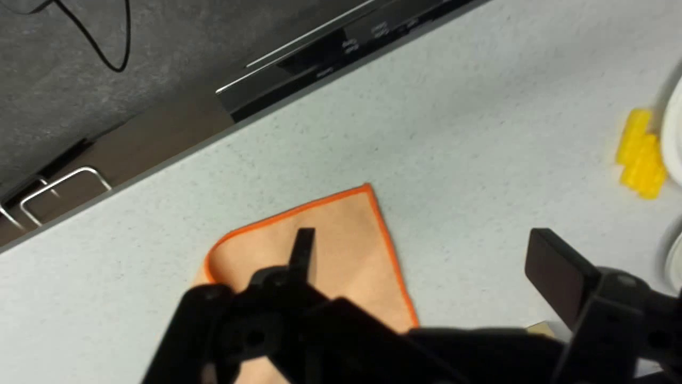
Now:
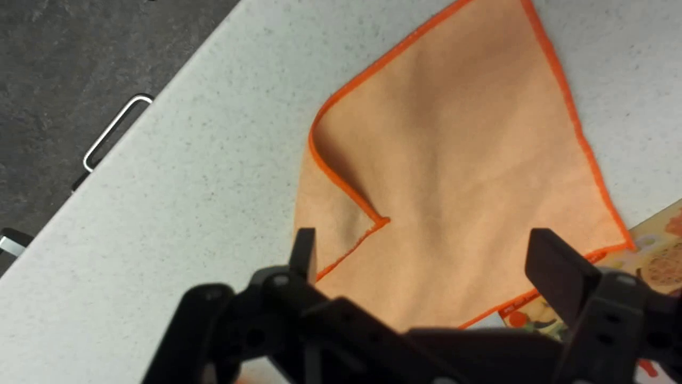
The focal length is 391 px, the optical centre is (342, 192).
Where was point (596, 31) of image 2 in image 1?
[421, 234]
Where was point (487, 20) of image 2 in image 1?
[348, 212]
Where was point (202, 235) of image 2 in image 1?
[104, 302]
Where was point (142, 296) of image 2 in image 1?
[38, 337]
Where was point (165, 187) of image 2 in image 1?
[85, 263]
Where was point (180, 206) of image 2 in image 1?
[93, 278]
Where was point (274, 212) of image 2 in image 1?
[169, 297]
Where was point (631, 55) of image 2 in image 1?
[443, 252]
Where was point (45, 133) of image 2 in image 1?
out of view
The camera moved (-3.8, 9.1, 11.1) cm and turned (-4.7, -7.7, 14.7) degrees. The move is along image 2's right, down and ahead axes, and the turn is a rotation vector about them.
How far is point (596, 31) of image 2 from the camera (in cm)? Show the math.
Same point in image 1: (421, 234)
Lens distortion: small
Corrected for the turn = (421, 234) rotated by (4.7, 7.7, -14.7) degrees = (481, 174)
Shift in y = 174 - 31 = 143 px
Pixels from centre = 174 - 192 = -18 px
Depth = (focal length * move down - pixels from centre * move ahead) / shift = (391 * 9.1 - (-18) * 11.1) / 143 = (3558.1 - (-199.8)) / 143 = 3757.9 / 143 = 26.3 cm
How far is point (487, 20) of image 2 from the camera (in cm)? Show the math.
Same point in image 1: (348, 212)
Lens distortion: small
Corrected for the turn = (348, 212) rotated by (4.7, 7.7, -14.7) degrees = (401, 171)
Shift in y = 171 - 20 = 151 px
Pixels from centre = 171 - 192 = -21 px
Depth = (focal length * move down - pixels from centre * move ahead) / shift = (391 * 9.1 - (-21) * 11.1) / 151 = (3558.1 - (-233.1)) / 151 = 3791.2 / 151 = 25.1 cm
